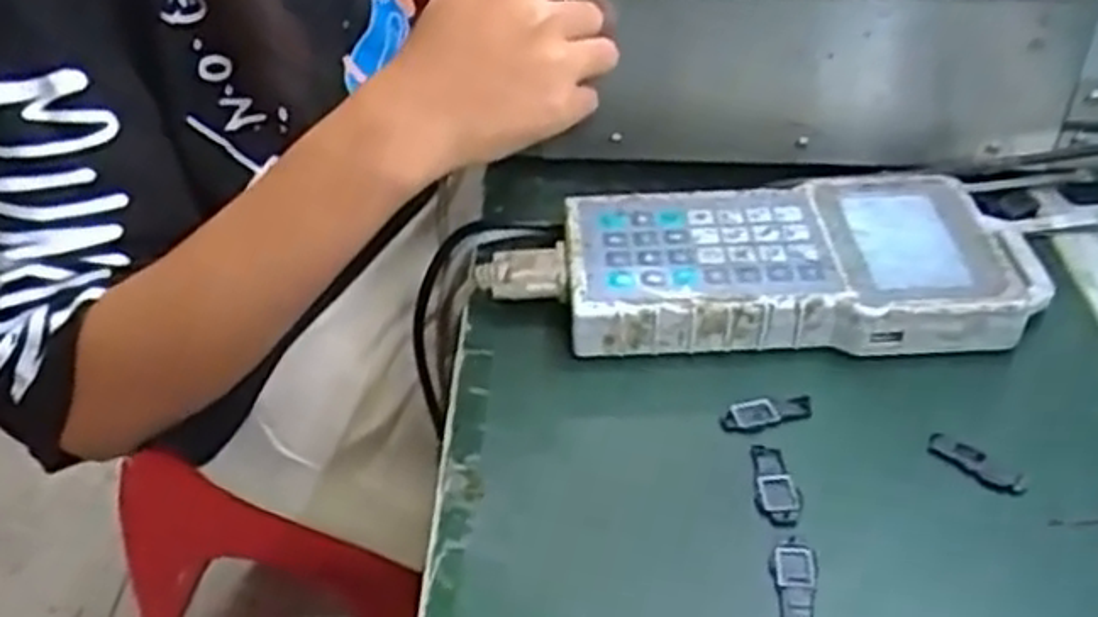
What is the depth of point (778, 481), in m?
0.425
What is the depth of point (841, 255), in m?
0.501
